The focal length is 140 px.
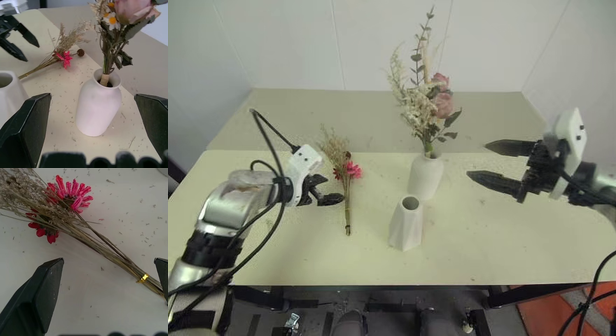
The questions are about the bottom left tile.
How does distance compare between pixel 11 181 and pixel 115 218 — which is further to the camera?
pixel 115 218

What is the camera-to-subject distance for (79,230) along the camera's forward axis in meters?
0.159

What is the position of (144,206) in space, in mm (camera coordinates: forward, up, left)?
(192, 67, -87)

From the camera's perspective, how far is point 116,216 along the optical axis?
7.41 inches

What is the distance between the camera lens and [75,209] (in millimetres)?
157

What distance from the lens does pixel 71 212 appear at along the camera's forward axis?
159 millimetres

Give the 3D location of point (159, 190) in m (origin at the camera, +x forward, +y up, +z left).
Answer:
(0.200, 0.094, -0.116)

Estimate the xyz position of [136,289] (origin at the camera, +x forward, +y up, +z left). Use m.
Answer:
(0.155, -0.043, -0.061)

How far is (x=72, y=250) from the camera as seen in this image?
6.85 inches

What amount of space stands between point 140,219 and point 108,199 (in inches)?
2.15

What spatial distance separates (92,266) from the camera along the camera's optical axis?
0.166 metres

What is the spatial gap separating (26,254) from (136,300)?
143 mm

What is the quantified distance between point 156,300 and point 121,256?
0.211ft

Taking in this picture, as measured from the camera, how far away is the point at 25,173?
0.484ft

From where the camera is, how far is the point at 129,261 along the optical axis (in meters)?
0.159

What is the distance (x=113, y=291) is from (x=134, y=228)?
0.292 ft

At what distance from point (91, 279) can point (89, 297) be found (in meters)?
0.021

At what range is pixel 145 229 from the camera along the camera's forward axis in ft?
0.590

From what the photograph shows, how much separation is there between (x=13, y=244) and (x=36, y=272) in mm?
126

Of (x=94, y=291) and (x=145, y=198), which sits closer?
(x=94, y=291)
